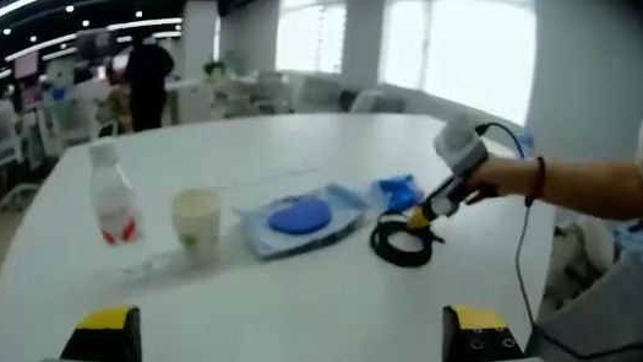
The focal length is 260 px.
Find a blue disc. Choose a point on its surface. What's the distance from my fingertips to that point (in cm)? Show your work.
Where the fingertips would meet: at (284, 300), depth ≈ 12.4 cm
Blue disc: at (301, 216), depth ≈ 41.3 cm
Forward = object depth - fingertip depth = 41.3 - 12.4 = 28.9 cm
Right of the fingertips ≈ 2.2 cm
Down from the fingertips ≈ -2.4 cm
Distance = √(forward² + right² + down²) = √(28.9² + 2.2² + (-2.4)²) = 29.1 cm
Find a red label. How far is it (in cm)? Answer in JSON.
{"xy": [126, 232], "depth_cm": 24.4}
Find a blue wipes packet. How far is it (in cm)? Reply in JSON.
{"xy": [396, 192], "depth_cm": 50.5}
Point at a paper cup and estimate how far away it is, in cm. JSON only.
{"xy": [196, 225], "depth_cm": 28.3}
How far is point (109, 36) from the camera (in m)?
2.02
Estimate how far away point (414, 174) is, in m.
0.65
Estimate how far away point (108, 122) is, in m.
1.85
